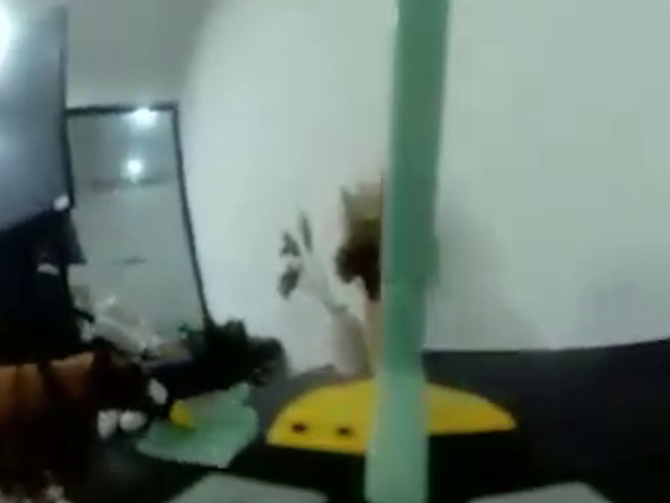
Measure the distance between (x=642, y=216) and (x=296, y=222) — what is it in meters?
1.004

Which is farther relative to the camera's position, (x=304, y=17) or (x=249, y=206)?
(x=249, y=206)

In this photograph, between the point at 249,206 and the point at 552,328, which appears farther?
the point at 249,206

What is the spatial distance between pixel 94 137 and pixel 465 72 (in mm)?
2689

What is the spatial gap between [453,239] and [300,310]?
0.768m

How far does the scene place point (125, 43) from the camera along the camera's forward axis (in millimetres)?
2015

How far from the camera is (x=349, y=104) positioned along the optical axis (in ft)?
3.124

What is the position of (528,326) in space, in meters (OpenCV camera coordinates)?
(0.306, 0.131, 0.637)

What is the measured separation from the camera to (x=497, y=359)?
646mm

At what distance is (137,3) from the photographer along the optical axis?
173.0cm

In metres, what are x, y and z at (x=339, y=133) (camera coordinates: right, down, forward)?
(0.007, -0.286, 1.014)

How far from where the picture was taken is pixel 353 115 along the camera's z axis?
94.7cm

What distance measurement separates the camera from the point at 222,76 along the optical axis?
176.7 cm

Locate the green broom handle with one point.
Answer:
(412, 196)

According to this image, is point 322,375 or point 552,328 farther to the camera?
point 322,375

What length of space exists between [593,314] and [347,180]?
651 millimetres

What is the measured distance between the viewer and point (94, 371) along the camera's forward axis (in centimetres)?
43.7

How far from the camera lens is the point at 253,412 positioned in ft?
1.824
